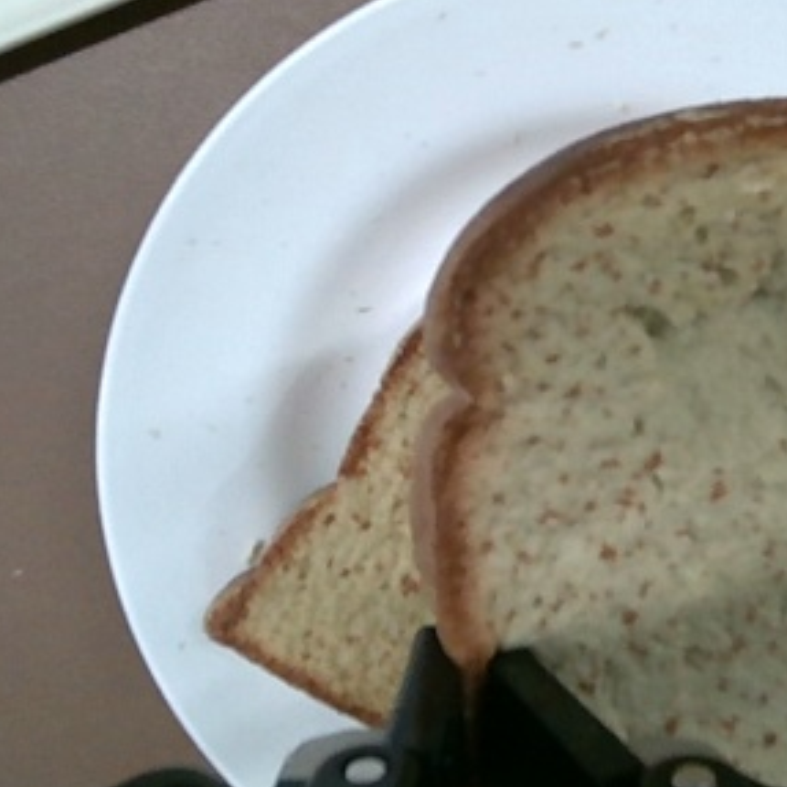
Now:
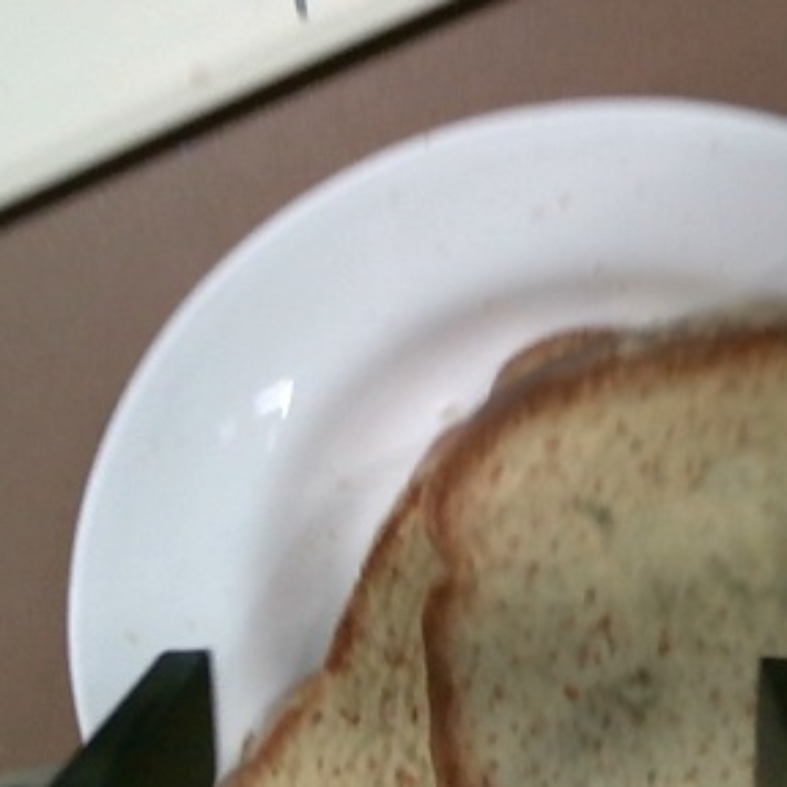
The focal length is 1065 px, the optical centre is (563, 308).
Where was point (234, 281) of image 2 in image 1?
[284, 93]
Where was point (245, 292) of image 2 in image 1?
[294, 105]
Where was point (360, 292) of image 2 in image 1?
[403, 115]
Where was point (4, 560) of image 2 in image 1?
[29, 387]
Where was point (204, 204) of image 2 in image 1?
[248, 42]
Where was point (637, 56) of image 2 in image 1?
out of view
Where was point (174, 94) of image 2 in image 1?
out of view
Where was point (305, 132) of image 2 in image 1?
out of view
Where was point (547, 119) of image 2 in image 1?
out of view
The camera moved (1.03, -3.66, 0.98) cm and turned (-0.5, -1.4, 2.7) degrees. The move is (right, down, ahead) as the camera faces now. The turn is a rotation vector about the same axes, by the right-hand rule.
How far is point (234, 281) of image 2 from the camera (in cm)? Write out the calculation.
Match in image 1: (284, 93)
Lens distortion: small
Without the rotation = (284, 93) rotated by (0.5, 1.4, -2.7) degrees = (301, 97)
Disparity in y = 97 - 281 = -184 px
Pixels from centre = 97 - 308 = -211 px
Depth = (focal length * move down - pixels from centre * move ahead) / disparity = (1065 * (-3.66) - (-211) * 0.98) / (-184) = (-3897.9 - (-206.78)) / (-184) = -3691.12 / (-184) = 20.1 cm
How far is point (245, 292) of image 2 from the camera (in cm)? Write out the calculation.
Match in image 1: (294, 105)
Lens distortion: small
Without the rotation = (294, 105) rotated by (0.5, 1.4, -2.7) degrees = (312, 109)
Disparity in y = 109 - 292 = -183 px
Pixels from centre = 109 - 308 = -199 px
Depth = (focal length * move down - pixels from centre * move ahead) / disparity = (1065 * (-3.66) - (-199) * 0.98) / (-183) = (-3897.9 - (-195.02)) / (-183) = -3702.88 / (-183) = 20.2 cm
